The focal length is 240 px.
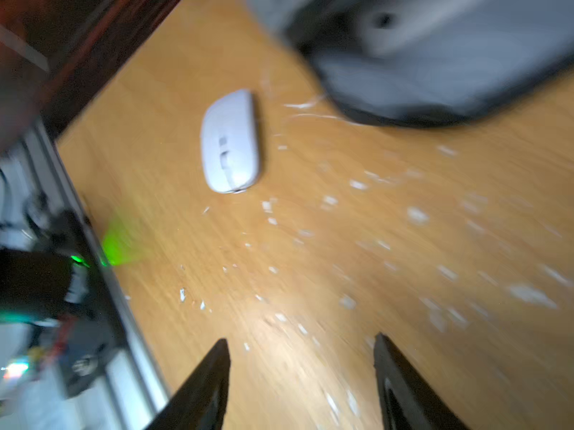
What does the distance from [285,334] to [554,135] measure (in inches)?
9.08

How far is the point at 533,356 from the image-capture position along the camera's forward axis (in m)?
0.133

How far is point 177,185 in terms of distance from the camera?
27.2 cm

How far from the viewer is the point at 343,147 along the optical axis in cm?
21.4

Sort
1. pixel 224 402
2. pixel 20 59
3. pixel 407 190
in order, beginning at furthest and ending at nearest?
pixel 20 59
pixel 407 190
pixel 224 402

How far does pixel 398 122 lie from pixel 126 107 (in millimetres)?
368

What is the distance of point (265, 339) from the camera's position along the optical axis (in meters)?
0.187

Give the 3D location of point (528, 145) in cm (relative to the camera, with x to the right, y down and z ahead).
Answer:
(16.9, -4.5, 16.6)

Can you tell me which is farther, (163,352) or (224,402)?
(163,352)

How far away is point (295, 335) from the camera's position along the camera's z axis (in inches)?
7.13

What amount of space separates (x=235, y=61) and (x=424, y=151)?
0.799 feet

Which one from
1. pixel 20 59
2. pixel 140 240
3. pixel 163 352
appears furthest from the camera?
pixel 20 59

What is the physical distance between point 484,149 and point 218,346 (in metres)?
0.211

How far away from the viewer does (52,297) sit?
8.98 inches

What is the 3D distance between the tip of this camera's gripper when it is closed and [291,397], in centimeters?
10.2

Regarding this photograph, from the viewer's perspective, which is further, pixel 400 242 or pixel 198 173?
pixel 198 173

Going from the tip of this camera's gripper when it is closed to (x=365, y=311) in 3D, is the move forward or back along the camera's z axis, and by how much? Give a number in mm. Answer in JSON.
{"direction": "forward", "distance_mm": 74}

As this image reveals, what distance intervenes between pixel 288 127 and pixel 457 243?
171 millimetres

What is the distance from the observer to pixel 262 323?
0.193 meters

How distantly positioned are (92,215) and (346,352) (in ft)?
1.077

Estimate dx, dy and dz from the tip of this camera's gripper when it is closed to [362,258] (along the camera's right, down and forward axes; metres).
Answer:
(0.055, -0.020, 0.086)

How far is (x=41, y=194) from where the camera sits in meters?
0.341

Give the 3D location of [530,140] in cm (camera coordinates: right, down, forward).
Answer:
(17.1, -4.9, 16.6)

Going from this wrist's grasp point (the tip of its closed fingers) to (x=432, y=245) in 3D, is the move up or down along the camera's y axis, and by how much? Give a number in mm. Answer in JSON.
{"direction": "up", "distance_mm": 30}

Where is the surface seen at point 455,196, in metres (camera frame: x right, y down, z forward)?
(0.122, -0.013, 0.172)

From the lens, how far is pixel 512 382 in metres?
0.133

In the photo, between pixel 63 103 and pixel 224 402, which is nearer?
pixel 224 402
